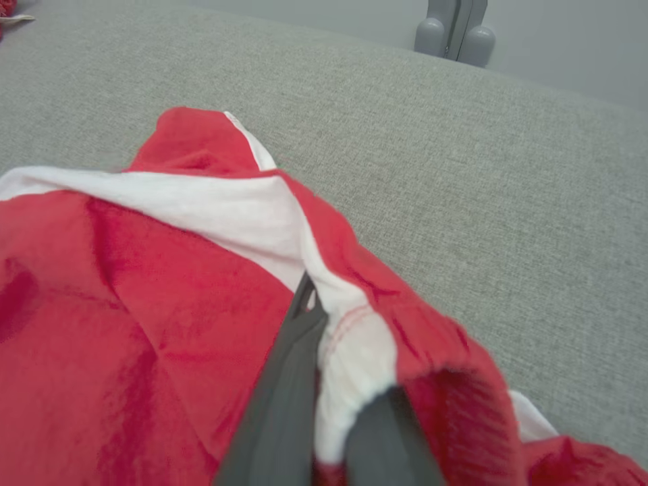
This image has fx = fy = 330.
Give me the depth of the grey post at (453,30).
18.7 inches.
Need to know the nearer one: pixel (523,378) or pixel (645,218).
Pixel (523,378).
depth from camera for pixel (630,427)
4.9 inches.
How far does pixel (132,73) lie from the point of view of this shot?
9.6 inches.
Distance of pixel (113,397) from camera < 2 inches?
No.
